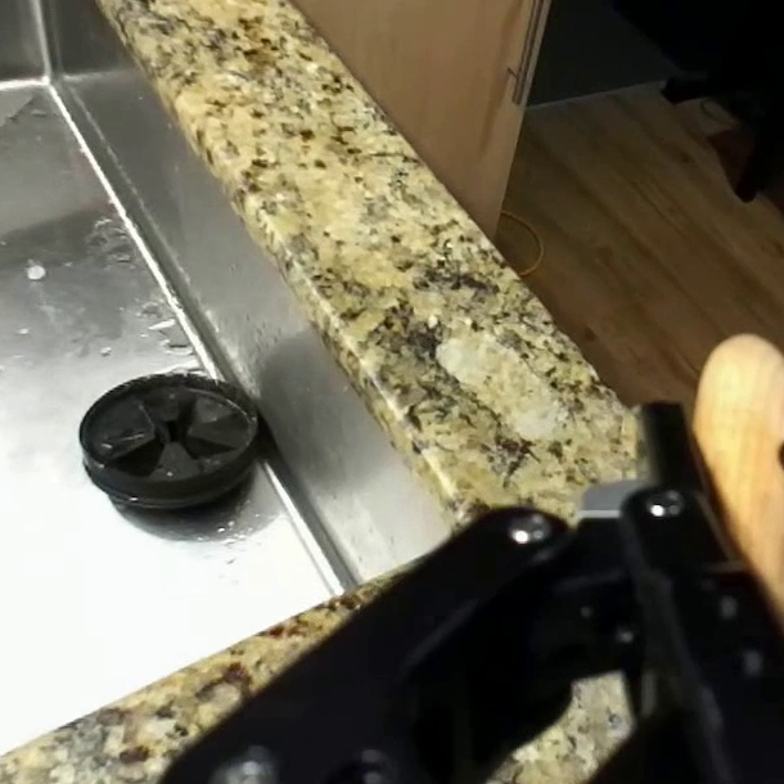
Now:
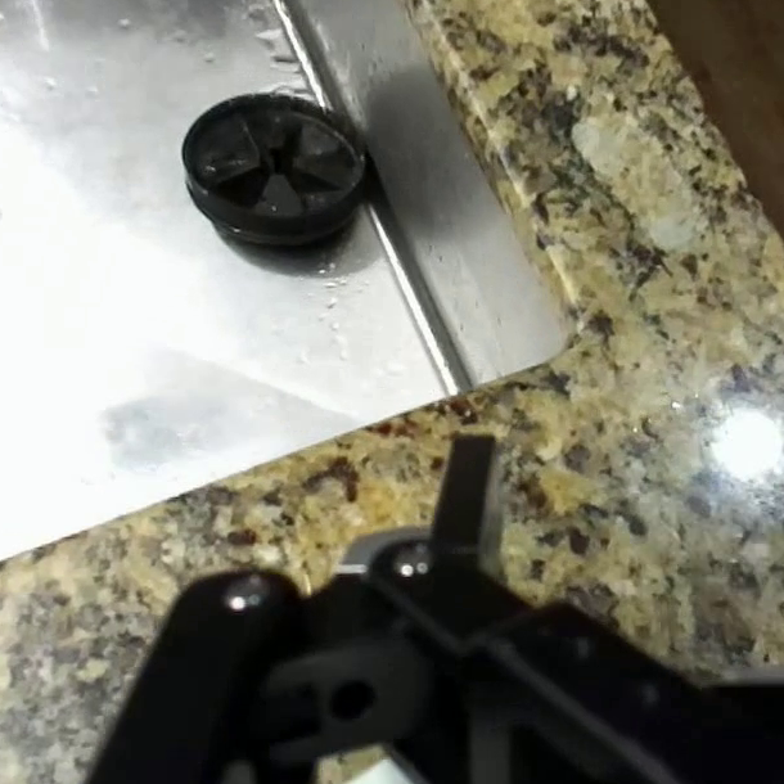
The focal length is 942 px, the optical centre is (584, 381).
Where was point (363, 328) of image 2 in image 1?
[264, 579]
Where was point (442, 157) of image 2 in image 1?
[325, 398]
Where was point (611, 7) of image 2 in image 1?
[461, 250]
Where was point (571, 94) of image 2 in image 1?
[432, 322]
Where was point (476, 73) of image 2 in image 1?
[345, 315]
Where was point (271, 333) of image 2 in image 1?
[172, 595]
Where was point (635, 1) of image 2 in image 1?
[482, 245]
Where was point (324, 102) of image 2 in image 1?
[216, 375]
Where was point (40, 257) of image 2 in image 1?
out of view
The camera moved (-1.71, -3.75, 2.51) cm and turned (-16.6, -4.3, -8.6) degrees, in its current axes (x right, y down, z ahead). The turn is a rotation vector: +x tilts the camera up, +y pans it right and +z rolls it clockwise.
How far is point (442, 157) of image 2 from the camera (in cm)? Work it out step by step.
In image 1: (325, 398)
Lens distortion: small
Corrected for the turn = (325, 398) rotated by (16.6, 4.3, 8.6) degrees = (412, 86)
Parallax in y = 86 - 157 = -71 px
Pixels from centre = 86 - 381 = -295 px
Depth = (focal length × move down - pixels from centre × move ahead) / parallax = (942 × (-3.75) - (-295) × 2.51) / (-71) = (-3532.5 - (-740.45)) / (-71) = -2792.05 / (-71) = 39.3 cm
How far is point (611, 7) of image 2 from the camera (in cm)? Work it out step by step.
In image 1: (461, 250)
Lens distortion: small
Corrected for the turn = (461, 250) rotated by (16.6, 4.3, 8.6) degrees = (569, -59)
Parallax in y = -59 - 7 = -66 px
Pixels from centre = -59 - 381 = -440 px
Depth = (focal length × move down - pixels from centre × move ahead) / parallax = (942 × (-3.75) - (-440) × 2.51) / (-66) = (-3532.5 - (-1104.4)) / (-66) = -2428.1 / (-66) = 36.8 cm
